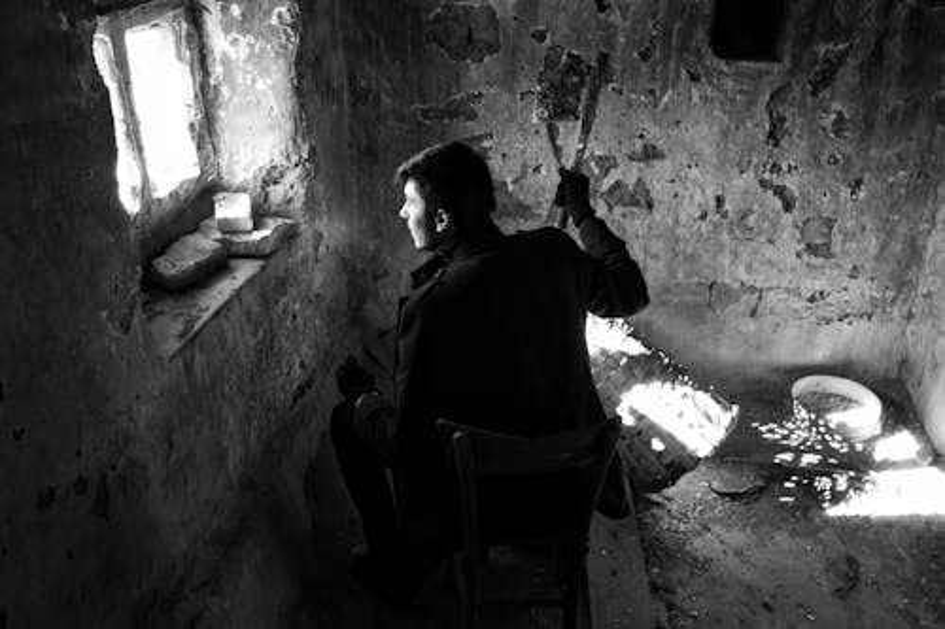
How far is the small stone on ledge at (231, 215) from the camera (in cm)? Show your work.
Opposite edges: (233, 191), (233, 233)
Real size ≈ 13.3 cm
Apparent size = 233 - 191 = 42 px
Focal length ≈ 820 px
Distance from the camera = focal length * real size / apparent size = 820 * 13.3 / 42 = 259.7 cm
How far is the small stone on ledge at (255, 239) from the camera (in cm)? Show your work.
Opposite edges: (196, 232), (297, 230)
Real size ≈ 32.2 cm
Apparent size = sqrt((297 - 196)^2 + (232 - 230)^2) = 101 px
Distance from the camera = focal length * real size / apparent size = 820 * 32.2 / 101 = 261.4 cm
